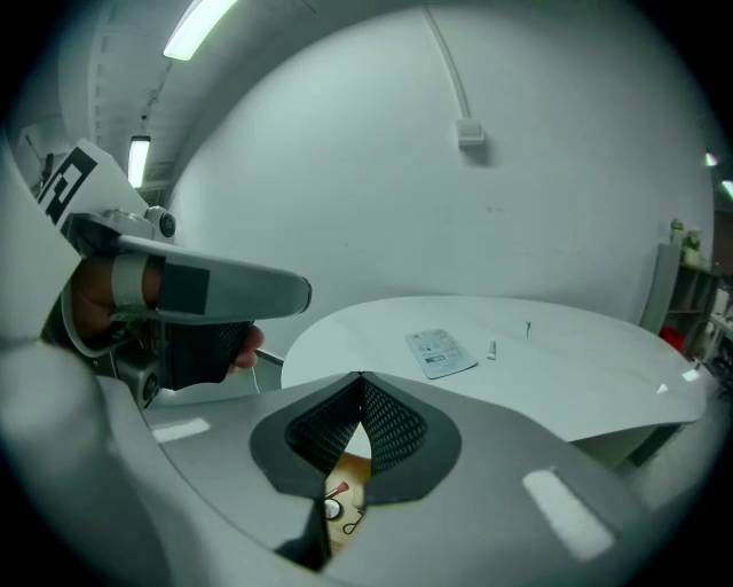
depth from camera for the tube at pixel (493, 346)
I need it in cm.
Roughly 32.4 centimetres from the viewpoint.
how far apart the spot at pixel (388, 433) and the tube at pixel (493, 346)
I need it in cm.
Approximately 38.8 centimetres.
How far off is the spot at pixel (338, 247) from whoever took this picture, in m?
It's 0.759 metres away.
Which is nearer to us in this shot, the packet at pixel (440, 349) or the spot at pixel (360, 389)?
The spot at pixel (360, 389) is closer.
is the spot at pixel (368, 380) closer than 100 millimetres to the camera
yes
